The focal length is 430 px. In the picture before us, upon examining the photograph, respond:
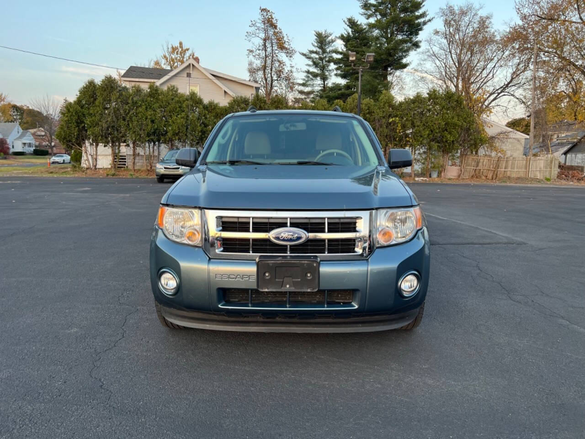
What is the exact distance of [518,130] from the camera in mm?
47844

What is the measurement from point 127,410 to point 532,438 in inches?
83.4

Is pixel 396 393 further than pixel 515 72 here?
No

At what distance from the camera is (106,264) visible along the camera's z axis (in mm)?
5402

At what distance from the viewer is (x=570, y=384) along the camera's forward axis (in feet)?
8.91

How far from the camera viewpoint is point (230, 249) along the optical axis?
9.03 feet

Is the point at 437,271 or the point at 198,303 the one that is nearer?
the point at 198,303

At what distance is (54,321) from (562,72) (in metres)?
35.5

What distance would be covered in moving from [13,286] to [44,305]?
832 millimetres

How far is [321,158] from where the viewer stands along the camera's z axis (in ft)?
13.2

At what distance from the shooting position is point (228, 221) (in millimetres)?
2754

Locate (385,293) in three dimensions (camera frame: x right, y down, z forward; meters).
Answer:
(0.58, 0.46, 2.71)

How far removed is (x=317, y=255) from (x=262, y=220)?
413 mm

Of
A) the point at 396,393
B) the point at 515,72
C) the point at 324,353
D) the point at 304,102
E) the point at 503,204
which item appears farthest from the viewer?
the point at 515,72

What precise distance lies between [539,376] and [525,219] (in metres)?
7.86

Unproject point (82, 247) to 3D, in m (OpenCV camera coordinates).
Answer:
(-3.05, 0.41, 6.29)

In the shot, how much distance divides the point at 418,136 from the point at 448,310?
22.2 metres

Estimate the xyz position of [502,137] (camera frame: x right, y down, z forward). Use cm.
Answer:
(1760, -686, 3628)

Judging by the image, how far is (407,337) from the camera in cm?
337

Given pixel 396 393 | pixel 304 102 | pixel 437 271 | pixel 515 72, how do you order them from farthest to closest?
pixel 515 72, pixel 304 102, pixel 437 271, pixel 396 393

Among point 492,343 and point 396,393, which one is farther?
point 492,343

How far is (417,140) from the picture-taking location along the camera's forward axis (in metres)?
24.8

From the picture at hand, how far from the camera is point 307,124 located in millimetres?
4406
